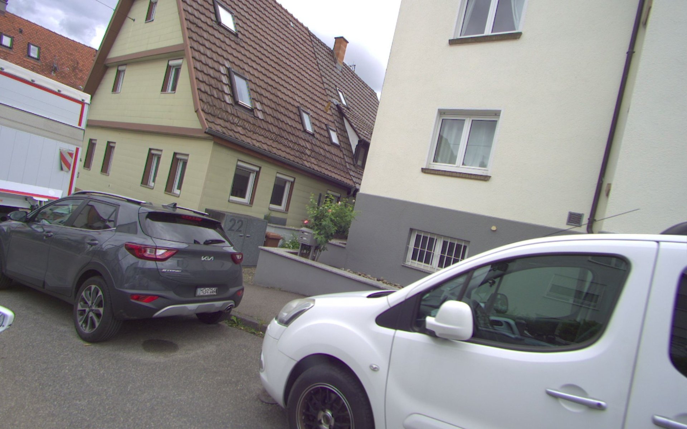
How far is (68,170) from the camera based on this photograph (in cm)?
757

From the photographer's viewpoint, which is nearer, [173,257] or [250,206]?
[173,257]

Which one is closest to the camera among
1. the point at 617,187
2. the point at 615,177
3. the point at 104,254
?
the point at 104,254

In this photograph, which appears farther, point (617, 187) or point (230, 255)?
point (617, 187)

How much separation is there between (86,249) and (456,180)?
6.51 meters

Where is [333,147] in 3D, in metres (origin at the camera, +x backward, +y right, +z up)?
(-14.29, -0.48, 2.97)

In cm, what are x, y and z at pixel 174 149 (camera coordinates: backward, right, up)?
(-1026, -495, 208)

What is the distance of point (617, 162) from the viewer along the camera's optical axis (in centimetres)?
609

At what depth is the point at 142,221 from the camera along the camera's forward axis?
149 inches

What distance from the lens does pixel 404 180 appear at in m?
8.26

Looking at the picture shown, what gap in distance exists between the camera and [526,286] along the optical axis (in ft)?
6.02

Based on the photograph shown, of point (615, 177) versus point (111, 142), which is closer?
point (615, 177)

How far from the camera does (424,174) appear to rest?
8.01m

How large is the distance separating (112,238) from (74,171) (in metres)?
5.24

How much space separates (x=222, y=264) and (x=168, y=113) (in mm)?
8082

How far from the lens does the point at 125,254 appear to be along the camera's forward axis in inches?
139

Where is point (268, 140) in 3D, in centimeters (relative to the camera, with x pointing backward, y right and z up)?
(-1086, -237, 247)

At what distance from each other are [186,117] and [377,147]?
545 cm

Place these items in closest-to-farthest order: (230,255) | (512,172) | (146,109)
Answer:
(230,255) < (512,172) < (146,109)

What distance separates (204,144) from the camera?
938cm

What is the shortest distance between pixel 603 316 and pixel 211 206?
8.77 m

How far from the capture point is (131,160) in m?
11.8

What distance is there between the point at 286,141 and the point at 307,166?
3.51 ft
